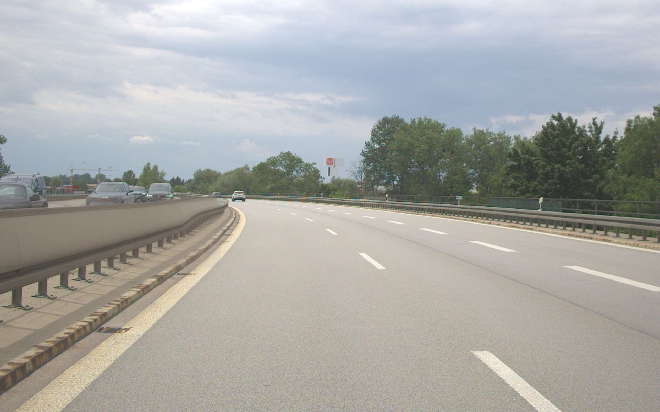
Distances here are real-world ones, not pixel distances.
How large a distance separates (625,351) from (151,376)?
4.42 m

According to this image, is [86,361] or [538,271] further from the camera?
[538,271]

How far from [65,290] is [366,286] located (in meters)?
5.12

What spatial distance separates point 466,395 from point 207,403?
1.87 m

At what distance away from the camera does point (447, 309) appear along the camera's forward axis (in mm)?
14689

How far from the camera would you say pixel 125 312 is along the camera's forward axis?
46.2ft

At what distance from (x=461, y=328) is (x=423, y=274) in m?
7.68

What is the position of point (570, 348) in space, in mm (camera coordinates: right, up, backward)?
(2286, -1376, -11118)

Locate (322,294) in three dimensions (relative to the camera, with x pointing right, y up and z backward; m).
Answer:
(-0.07, -1.31, -16.68)

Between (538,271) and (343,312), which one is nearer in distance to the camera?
(343,312)

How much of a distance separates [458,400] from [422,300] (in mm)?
7440

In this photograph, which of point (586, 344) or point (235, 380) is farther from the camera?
point (586, 344)

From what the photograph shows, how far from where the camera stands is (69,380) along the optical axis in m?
9.18

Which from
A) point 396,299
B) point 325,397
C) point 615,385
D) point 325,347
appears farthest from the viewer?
point 396,299

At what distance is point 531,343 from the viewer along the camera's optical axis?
11.3 meters

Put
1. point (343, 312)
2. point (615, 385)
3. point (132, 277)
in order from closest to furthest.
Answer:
point (615, 385) → point (343, 312) → point (132, 277)

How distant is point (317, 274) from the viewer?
2025 cm

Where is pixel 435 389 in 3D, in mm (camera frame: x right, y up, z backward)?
(804, -1392, -8805)

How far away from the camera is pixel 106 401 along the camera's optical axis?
8263mm

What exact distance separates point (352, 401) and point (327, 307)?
6.62 meters

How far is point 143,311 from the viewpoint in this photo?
14.3m

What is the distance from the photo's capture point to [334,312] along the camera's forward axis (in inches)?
563

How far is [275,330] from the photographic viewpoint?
12436mm
